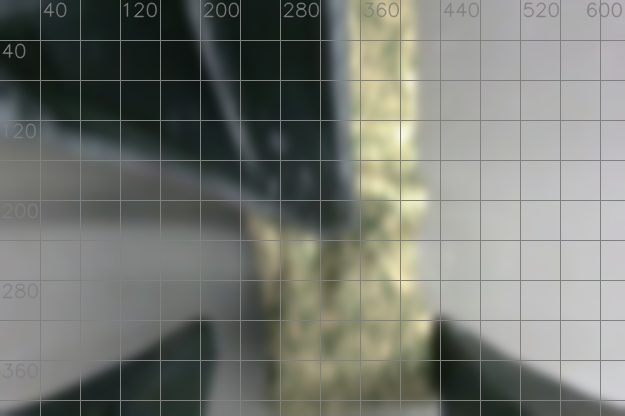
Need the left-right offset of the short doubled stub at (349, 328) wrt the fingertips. Right: 0.8 cm
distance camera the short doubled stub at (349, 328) 13.4 cm
